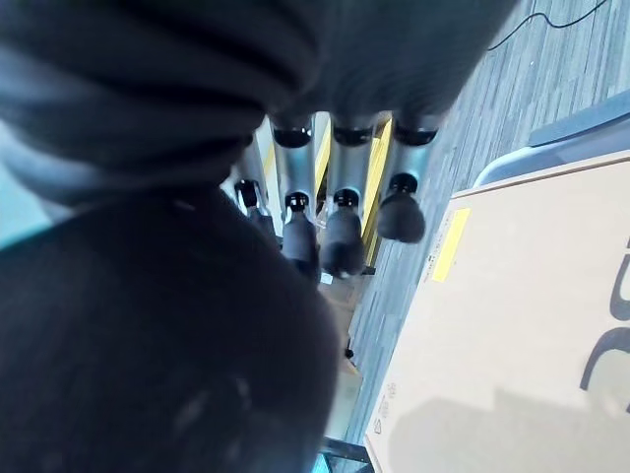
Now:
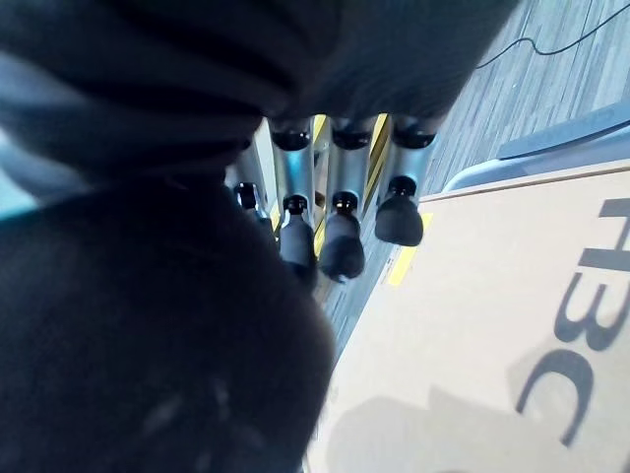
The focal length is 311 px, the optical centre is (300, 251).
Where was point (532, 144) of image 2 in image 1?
[564, 128]
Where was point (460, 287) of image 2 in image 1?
[508, 278]
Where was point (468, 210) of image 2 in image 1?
[505, 201]
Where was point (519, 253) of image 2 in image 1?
[565, 240]
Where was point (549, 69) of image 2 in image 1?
[567, 41]
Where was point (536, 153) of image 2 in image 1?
[570, 137]
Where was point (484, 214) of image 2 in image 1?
[524, 203]
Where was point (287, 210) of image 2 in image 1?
on the gripper
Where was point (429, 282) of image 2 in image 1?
[475, 276]
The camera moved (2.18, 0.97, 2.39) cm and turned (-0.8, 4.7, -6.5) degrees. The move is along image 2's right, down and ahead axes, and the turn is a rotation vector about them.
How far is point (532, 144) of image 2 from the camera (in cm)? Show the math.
Match in image 1: (564, 128)
Lens distortion: small
Corrected for the turn = (564, 128) rotated by (0.8, -4.7, 6.5) degrees = (535, 159)
Shift in y = 159 - 144 = 15 px
Pixels from centre = 159 - 251 = -92 px
Depth = (focal length * move down - pixels from centre * move ahead) / shift = (311 * 0.97 - (-92) * 2.39) / 15 = (301.67 - (-219.88)) / 15 = 521.55 / 15 = 34.8 cm
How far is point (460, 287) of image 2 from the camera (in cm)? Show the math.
Match in image 1: (508, 278)
Lens distortion: small
Corrected for the turn = (508, 278) rotated by (0.8, -4.7, 6.5) degrees = (469, 293)
Shift in x = 469 - 460 = 9 px, too small to triangulate
Estimated depth ~ 32.8 cm
